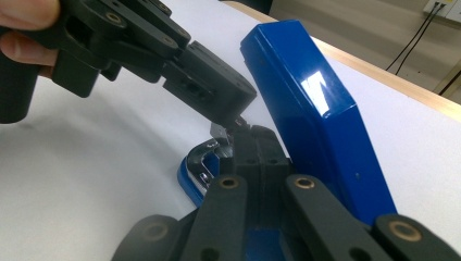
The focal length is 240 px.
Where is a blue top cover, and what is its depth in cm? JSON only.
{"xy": [311, 104], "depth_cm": 6.7}
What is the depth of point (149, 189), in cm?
13.5
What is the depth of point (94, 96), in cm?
18.9
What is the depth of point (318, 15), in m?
1.293
